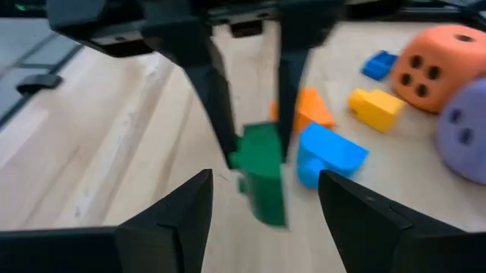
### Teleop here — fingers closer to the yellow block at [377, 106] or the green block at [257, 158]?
the green block

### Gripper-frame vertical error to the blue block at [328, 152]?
down 3.8 cm

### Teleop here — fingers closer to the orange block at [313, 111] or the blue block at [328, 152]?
the blue block

